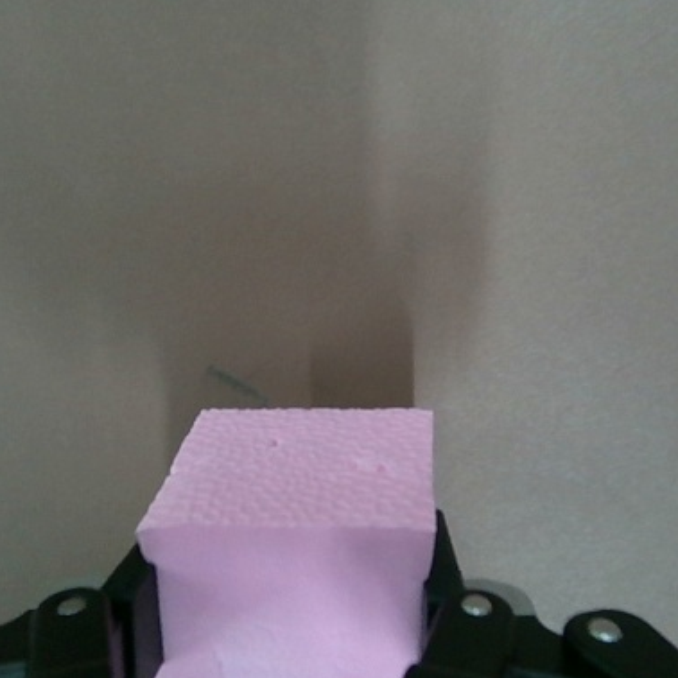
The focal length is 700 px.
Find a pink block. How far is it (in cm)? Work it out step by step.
Location: (287, 531)
Opposite edges: (158, 569), (427, 569)
Span in pixels = 427 - 158 = 269 px
Real span ≈ 4.8 cm
Depth = focal length * real span / span in pixels = 700 * 4.8 / 269 = 12.5 cm
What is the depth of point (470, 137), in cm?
18.4
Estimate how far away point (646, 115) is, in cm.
17.9
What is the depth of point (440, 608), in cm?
11.9
